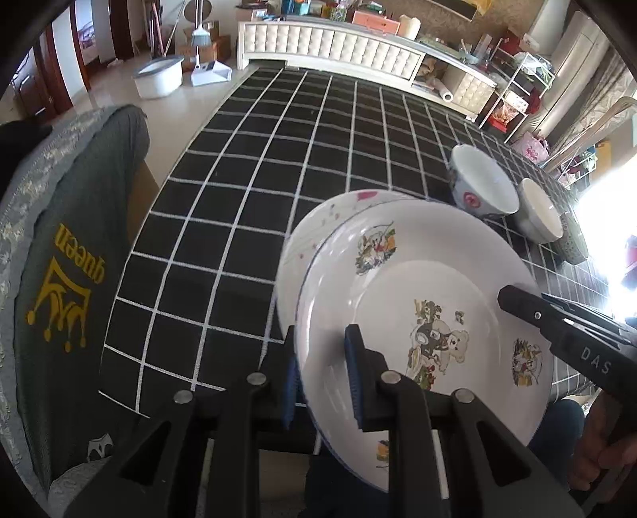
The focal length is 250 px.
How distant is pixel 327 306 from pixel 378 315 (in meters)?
0.036

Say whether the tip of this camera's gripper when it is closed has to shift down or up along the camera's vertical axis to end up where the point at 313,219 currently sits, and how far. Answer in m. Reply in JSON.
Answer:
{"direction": "up", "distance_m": 0.070}

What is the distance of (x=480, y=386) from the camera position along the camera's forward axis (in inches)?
4.96

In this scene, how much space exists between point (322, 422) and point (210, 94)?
4.936ft

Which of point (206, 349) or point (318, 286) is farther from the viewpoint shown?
point (206, 349)

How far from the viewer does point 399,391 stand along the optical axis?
67 mm

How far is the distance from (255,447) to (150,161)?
1118 mm

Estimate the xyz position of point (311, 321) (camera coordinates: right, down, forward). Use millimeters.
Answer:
(-5, 24, 107)

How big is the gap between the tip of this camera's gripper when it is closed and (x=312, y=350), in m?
0.028

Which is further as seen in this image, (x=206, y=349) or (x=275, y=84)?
(x=275, y=84)

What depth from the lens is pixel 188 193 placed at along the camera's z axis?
8.66 inches

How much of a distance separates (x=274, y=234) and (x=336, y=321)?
0.406 feet

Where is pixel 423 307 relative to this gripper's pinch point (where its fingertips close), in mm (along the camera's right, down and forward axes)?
(64, -9, 12)

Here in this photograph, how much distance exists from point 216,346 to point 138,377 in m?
0.081

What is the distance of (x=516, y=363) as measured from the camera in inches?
4.78

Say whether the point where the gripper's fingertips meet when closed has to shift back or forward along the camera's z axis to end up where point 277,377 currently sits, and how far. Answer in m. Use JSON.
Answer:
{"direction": "back", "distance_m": 0.051}

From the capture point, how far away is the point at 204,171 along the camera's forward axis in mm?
234

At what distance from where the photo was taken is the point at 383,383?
7.2 cm

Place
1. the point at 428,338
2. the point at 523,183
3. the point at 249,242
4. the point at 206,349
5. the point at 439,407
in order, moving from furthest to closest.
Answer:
the point at 523,183 > the point at 249,242 > the point at 206,349 > the point at 428,338 > the point at 439,407

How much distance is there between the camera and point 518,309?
0.405 feet

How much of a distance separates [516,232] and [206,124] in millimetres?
490

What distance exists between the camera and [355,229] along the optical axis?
0.435 ft

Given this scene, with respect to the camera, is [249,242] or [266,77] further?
[266,77]

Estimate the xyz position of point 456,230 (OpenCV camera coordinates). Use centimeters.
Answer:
(9.3, -2.5, 15.1)

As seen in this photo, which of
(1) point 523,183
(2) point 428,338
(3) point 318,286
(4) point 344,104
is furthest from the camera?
(4) point 344,104

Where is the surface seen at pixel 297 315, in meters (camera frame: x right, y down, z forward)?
(-0.010, 0.021, 0.105)

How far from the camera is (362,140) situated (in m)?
0.298
